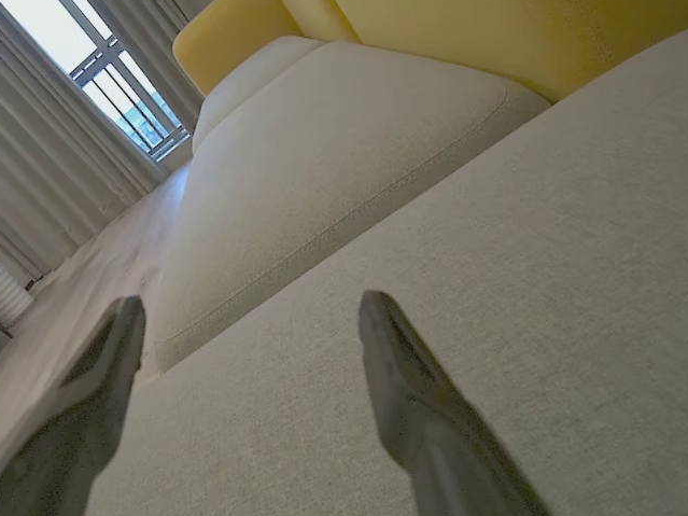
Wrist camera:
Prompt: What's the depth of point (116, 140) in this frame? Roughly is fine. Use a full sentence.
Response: The distance between the camera and point (116, 140) comes out to 346 cm.

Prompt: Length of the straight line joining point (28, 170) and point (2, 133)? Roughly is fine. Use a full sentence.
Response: The real-world distance between point (28, 170) and point (2, 133) is approximately 30 cm.

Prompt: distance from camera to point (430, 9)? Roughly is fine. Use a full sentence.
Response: Measured from the camera, point (430, 9) is 81 cm away.

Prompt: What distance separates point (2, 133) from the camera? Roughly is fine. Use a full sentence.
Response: Point (2, 133) is at a depth of 328 cm.

